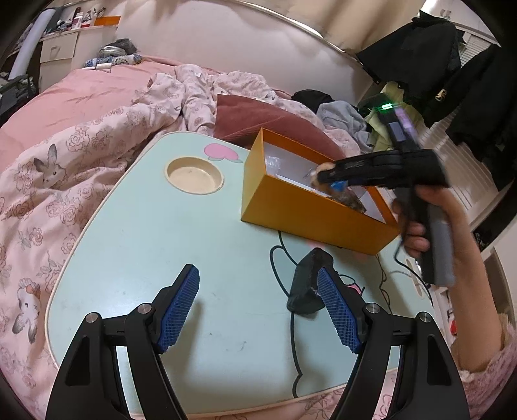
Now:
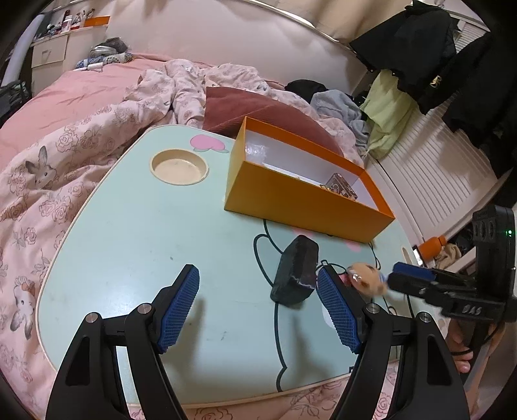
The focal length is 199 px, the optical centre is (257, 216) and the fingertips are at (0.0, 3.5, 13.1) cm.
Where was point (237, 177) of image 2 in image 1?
[257, 189]
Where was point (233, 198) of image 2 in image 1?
[250, 209]
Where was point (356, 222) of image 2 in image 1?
[365, 235]
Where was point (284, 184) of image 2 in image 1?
[298, 197]
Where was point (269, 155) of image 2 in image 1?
[283, 167]
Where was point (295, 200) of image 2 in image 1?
[311, 213]
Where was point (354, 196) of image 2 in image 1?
[363, 209]
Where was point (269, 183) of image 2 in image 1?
[284, 196]
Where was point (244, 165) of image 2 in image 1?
[264, 178]
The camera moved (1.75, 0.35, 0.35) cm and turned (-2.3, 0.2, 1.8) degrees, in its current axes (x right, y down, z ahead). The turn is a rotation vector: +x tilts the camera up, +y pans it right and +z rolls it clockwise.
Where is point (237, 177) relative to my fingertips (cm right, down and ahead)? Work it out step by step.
Same point in image 1: (257, 189)
Lens distortion: small
With the camera's turn undone = (257, 189) rotated by (2.3, -0.2, -1.8) degrees = (255, 181)
Parallax in x = 255 − 237 = 18 px
Pixels from centre = 255 − 257 = -2 px
Depth = (focal length × move right − pixels from centre × move ahead) / parallax = (199 × 1.75 − (-2) × 0.35) / 18 = (348.25 − (-0.7)) / 18 = 348.95 / 18 = 19.4 cm
Right of the camera = (x − centre x) × depth / focal length = (237 − 257) × 19.4 / 199 = -1.9 cm
Down from the camera = (y − centre y) × depth / focal length = (177 − 216) × 19.4 / 199 = -3.8 cm
Offset = (right, down, depth) − fingertips = (-1.9, -3.8, 19.4) − (0.0, 3.5, 13.1) = (-1.9, -7.3, 6.3) cm
Is that point where the fingertips would close? no
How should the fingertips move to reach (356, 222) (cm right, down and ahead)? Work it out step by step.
Same point in image 1: (365, 235)
Lens distortion: too large to triangulate
Depth ≈ 24.3 cm
Right of the camera ≈ 13.4 cm
Down from the camera ≈ 0.8 cm
Offset = (right, down, depth) − fingertips = (13.4, 0.8, 24.3) − (0.0, 3.5, 13.1) = (13.4, -2.7, 11.2) cm
Is that point where the fingertips would close? no
